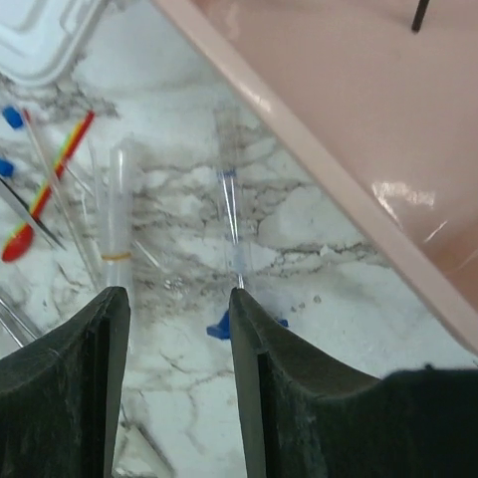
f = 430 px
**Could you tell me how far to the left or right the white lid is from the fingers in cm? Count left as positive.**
12.9

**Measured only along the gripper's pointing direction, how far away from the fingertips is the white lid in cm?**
26.1

